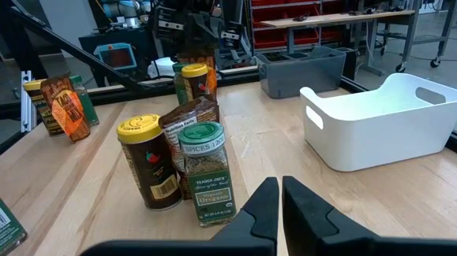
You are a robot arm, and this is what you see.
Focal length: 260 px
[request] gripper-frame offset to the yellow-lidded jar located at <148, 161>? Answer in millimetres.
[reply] left: 124 / down: 59 / forward: 153
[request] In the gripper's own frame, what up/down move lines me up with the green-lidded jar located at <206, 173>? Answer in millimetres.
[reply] down: 58
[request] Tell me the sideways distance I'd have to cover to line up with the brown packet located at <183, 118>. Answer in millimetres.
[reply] left: 86
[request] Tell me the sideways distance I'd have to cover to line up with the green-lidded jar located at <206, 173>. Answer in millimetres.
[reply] left: 56
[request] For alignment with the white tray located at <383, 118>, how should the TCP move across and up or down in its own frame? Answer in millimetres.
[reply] right: 142 / down: 24
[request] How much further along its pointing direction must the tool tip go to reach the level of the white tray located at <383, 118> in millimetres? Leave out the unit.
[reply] 197
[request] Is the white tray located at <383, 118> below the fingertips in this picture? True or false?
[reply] False
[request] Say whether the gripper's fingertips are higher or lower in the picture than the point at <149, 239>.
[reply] Higher
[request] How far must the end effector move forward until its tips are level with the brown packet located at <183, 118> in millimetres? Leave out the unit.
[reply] 168
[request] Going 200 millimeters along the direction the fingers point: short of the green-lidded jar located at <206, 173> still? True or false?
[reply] False
